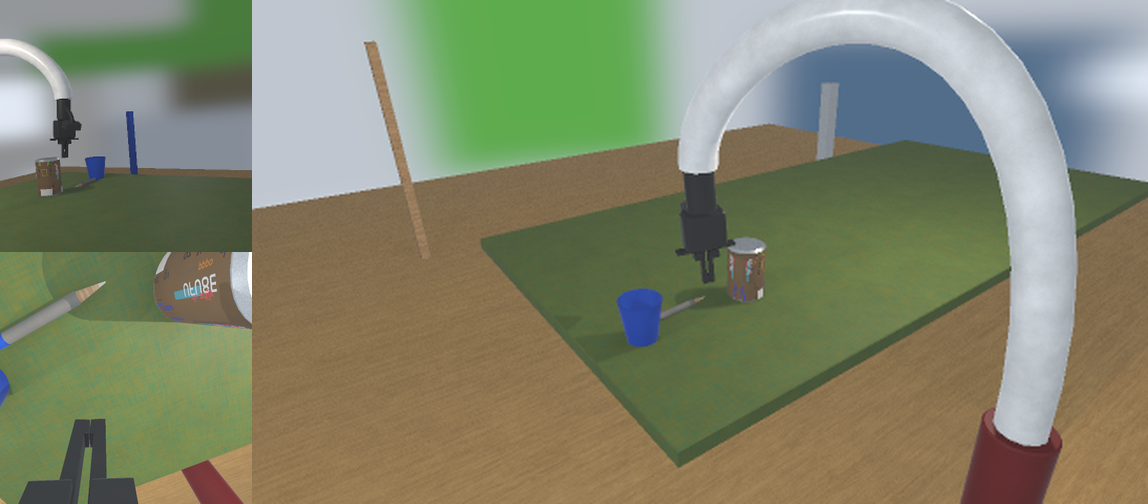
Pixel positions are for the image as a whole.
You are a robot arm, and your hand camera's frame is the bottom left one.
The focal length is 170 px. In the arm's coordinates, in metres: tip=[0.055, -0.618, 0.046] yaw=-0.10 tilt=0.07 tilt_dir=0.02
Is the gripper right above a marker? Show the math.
Marker: at (44, 316)
Going straight down, the gripper lands at: (90, 378)
Error right in the picture ≈ -0.040 m
Error up in the picture ≈ 0.069 m
Picture right, in the arm's axes = (cos(yaw), sin(yaw)) = (cos(-0.10), sin(-0.10)) = (0.995, -0.100)
Picture up, in the arm's axes = (-sin(yaw), cos(yaw)) = (0.100, 0.995)
Move = error right × picture right + error up × picture up = -0.040 × (0.995, -0.100) + 0.069 × (0.100, 0.995) = (-0.033, 0.073) m
Goal = tip + move = (0.055, -0.618) + (-0.033, 0.073) = (0.022, -0.545) m
Distance to move = √((-0.033)² + 0.073²) = 0.080 m
Lined up (within 0.02 m)? 0.080 ≥ 0.02, so no
